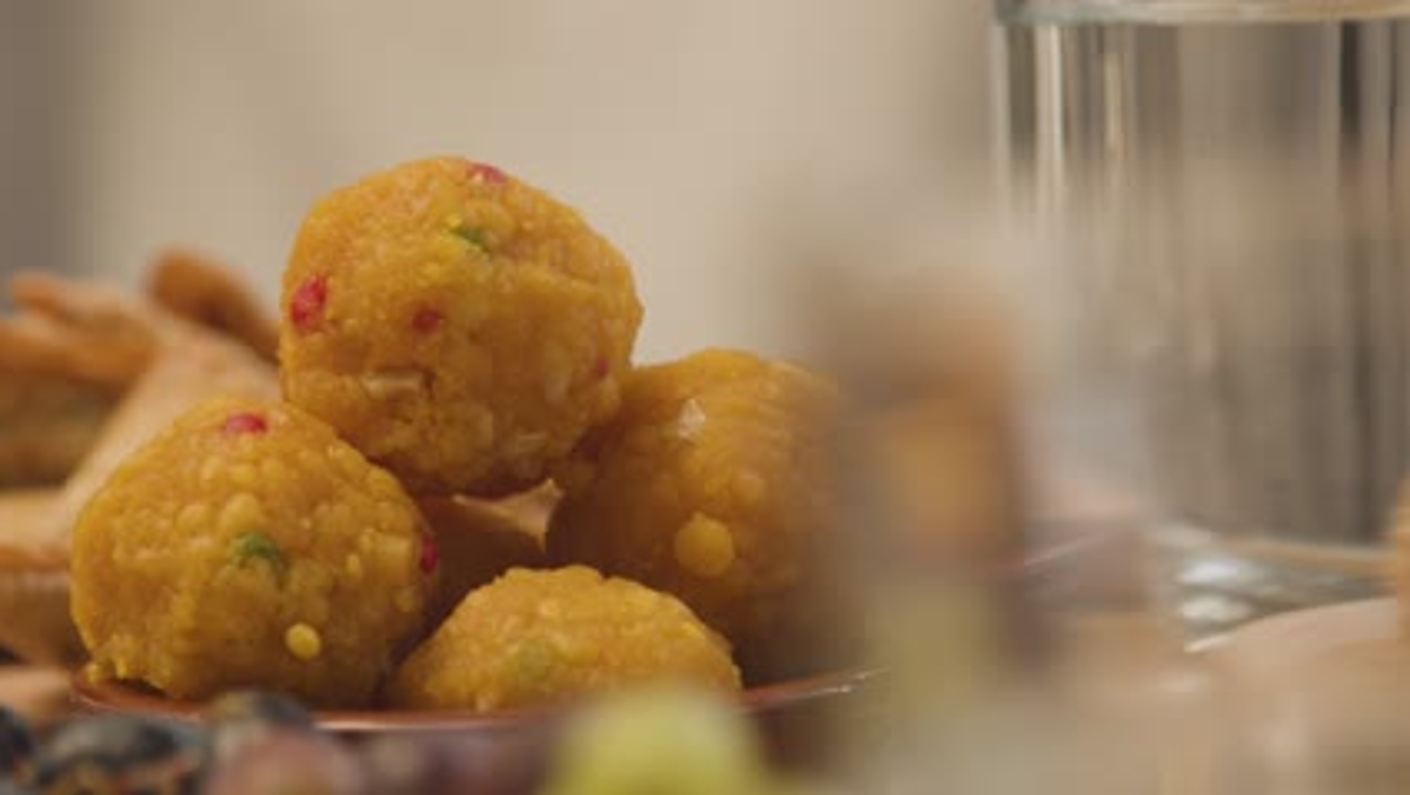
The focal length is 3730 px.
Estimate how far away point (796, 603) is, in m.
0.47
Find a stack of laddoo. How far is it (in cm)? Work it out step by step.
Location: (463, 483)
Opposite edges: (78, 523), (823, 444)
Span in pixels = √((823 - 78)² + (523 - 444)²) = 749 px
Actual span ≈ 9.3 cm
Distance = focal length × actual span / span in pixels = 3730 × 9.3 / 749 = 46.3 cm
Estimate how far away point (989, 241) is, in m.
0.32
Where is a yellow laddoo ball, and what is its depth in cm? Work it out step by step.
Location: (251, 560)
Opposite edges: (74, 553), (433, 570)
Span in pixels = √((433 - 74)² + (570 - 553)²) = 359 px
Actual span ≈ 4.4 cm
Distance = focal length × actual span / span in pixels = 3730 × 4.4 / 359 = 45.7 cm
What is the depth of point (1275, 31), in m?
0.61
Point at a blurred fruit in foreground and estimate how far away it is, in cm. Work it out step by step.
Location: (118, 770)
Opposite edges: (34, 773), (197, 766)
Span in pixels = √((197 - 34)² + (773 - 766)²) = 163 px
Actual span ≈ 1.6 cm
Distance = focal length × actual span / span in pixels = 3730 × 1.6 / 163 = 36.6 cm
